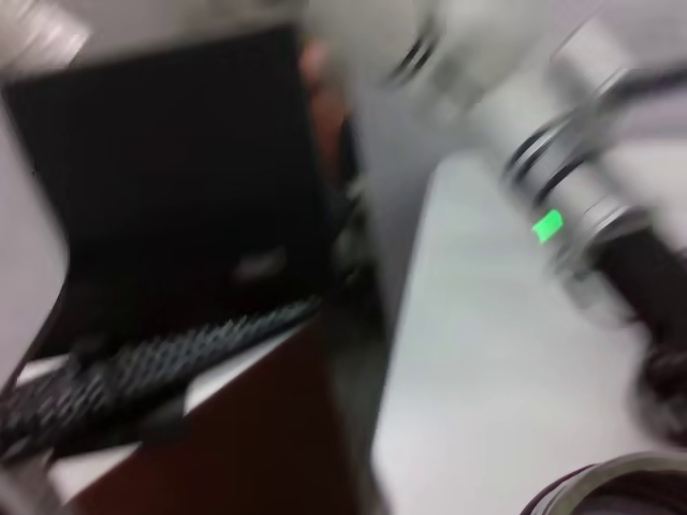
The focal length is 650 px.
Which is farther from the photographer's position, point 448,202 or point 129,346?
point 129,346

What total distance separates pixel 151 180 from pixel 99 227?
0.084 meters

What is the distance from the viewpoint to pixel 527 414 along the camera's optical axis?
0.475 metres

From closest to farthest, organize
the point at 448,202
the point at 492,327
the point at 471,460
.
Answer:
the point at 471,460
the point at 492,327
the point at 448,202

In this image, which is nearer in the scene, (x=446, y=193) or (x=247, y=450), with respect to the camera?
(x=446, y=193)

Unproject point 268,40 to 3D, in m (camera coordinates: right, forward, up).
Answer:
(-0.064, 0.517, 0.174)

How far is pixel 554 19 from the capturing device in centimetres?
62.9

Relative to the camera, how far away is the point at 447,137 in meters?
0.736

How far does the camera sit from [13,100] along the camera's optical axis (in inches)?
21.70

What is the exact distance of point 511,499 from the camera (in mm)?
433

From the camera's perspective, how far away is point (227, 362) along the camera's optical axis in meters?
0.829

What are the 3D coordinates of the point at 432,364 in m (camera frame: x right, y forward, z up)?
(0.066, 0.523, -0.084)

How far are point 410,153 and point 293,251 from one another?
0.183 metres

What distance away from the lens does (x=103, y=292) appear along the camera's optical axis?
0.707m

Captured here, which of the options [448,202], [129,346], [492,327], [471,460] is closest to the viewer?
[471,460]

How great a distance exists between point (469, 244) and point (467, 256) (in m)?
0.017

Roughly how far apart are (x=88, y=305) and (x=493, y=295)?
0.441 metres

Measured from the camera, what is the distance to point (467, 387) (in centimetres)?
50.0

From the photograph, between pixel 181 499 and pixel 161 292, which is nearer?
pixel 161 292

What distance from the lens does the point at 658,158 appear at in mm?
650

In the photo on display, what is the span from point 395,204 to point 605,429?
1.367 feet

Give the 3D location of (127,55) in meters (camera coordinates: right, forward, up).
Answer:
(-0.180, 0.529, 0.165)

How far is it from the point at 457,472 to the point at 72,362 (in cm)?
52.5
